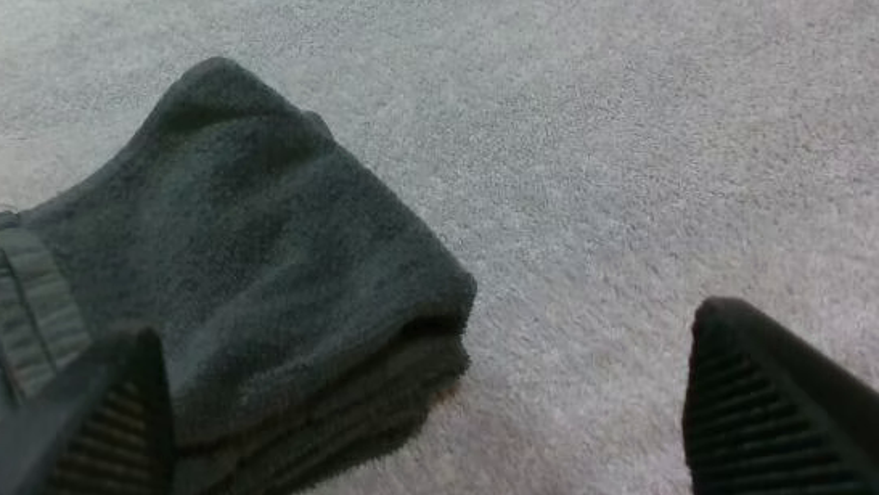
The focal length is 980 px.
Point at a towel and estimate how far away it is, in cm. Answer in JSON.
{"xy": [306, 302], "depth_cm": 31.0}
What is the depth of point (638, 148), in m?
0.414
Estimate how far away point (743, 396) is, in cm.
8.9
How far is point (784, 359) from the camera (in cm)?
8.5
